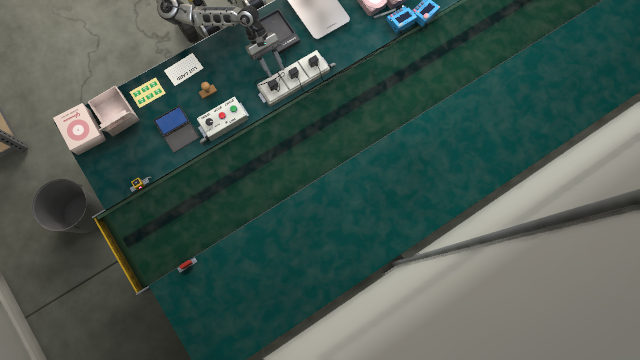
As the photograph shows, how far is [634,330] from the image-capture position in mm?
293

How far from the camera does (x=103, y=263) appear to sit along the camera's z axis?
2444mm

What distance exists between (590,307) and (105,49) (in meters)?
2.814

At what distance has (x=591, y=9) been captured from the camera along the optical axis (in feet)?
6.643

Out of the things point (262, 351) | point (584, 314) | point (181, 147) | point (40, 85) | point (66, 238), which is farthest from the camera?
point (40, 85)

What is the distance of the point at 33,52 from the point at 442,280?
2.649m

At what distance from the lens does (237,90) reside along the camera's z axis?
6.140 feet

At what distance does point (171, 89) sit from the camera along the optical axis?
1859 millimetres

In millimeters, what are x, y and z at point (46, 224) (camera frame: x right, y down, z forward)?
(-1246, 203, 2259)

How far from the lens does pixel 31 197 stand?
249.7cm

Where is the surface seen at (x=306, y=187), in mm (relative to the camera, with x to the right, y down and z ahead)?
(-49, 27, 1803)

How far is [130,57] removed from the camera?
2688 mm

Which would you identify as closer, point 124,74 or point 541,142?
point 541,142

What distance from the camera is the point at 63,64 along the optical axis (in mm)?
2661

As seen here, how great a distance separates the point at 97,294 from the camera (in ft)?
7.910

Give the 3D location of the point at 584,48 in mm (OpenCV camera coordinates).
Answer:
(1059, -526, 1984)

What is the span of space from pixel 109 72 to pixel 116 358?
4.815ft

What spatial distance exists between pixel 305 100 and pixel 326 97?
8.1cm

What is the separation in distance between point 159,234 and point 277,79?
0.705 meters

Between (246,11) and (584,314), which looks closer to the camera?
(584,314)

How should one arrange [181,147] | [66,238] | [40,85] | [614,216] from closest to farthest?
[614,216] < [181,147] < [66,238] < [40,85]

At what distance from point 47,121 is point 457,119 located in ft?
6.789
